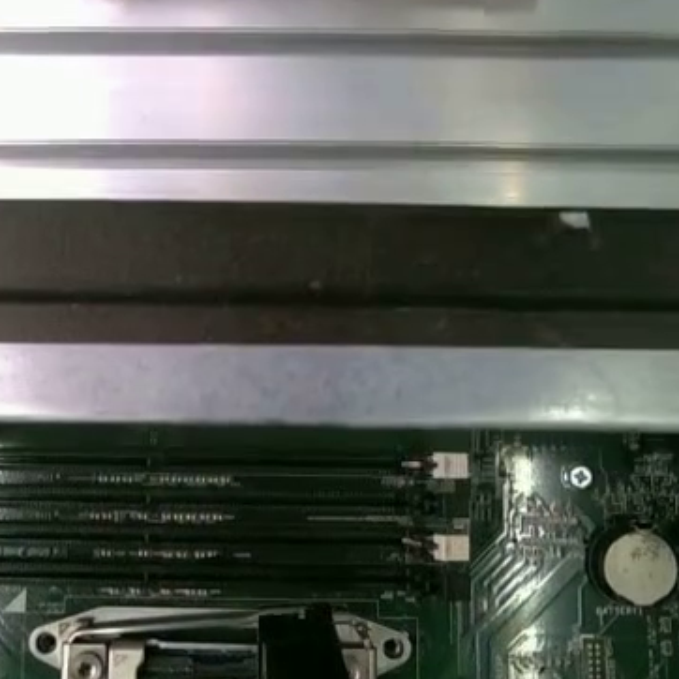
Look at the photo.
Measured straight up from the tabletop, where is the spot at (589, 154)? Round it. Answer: It's 0 centimetres up.
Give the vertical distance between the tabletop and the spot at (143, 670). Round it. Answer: Its height is 4 centimetres.
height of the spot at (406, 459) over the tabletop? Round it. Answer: It's 4 centimetres up.
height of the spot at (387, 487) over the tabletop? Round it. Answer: Its height is 4 centimetres.
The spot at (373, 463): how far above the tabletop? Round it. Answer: It's 3 centimetres up.
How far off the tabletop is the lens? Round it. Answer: The camera is at 24 centimetres.
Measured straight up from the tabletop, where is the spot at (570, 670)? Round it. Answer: Its height is 3 centimetres.
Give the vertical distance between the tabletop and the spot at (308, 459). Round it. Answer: Its height is 3 centimetres.
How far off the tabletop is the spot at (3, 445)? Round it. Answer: It's 3 centimetres up.
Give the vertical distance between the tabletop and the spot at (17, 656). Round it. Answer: Its height is 4 centimetres.
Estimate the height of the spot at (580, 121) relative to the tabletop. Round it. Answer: It's 0 centimetres up.
